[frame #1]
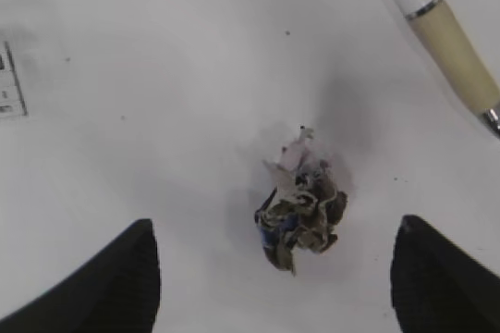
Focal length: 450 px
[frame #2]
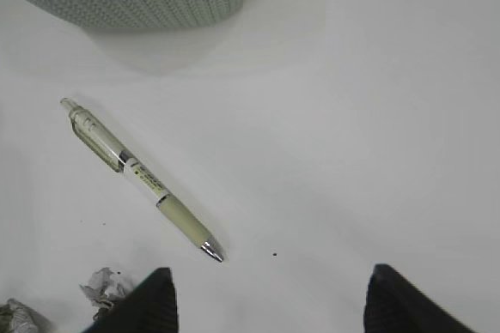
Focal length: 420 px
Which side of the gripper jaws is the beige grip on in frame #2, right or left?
left
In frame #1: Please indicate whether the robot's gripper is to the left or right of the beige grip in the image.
left
